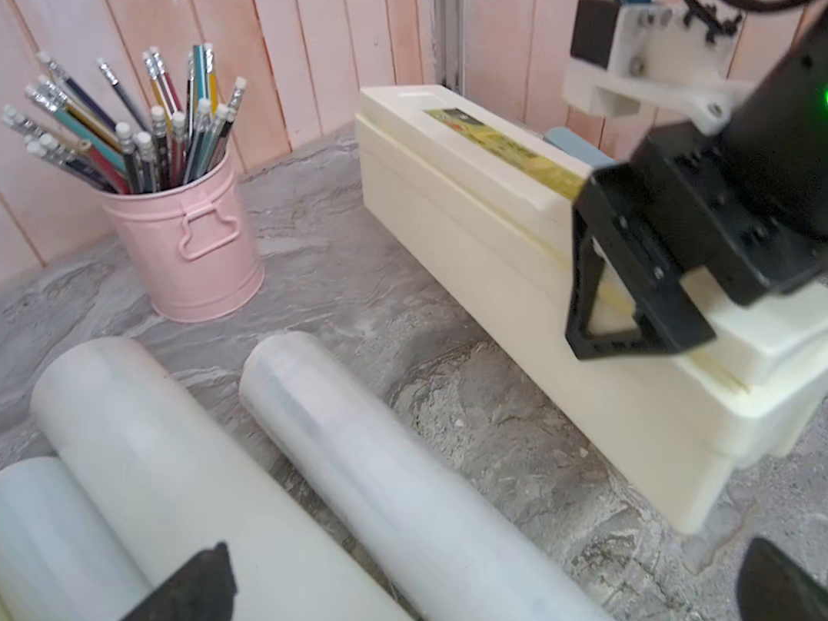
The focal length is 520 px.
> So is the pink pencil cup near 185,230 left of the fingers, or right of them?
Left, as far as I can tell.
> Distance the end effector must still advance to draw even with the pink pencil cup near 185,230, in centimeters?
That'd be 27.2 cm.
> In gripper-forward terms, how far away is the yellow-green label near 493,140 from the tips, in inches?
It's 10.6 in.
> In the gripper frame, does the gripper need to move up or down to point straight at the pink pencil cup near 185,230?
The gripper should go down.
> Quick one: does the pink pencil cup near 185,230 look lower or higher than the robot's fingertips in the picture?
In the picture, the pink pencil cup near 185,230 appears higher than the robot's fingertips.
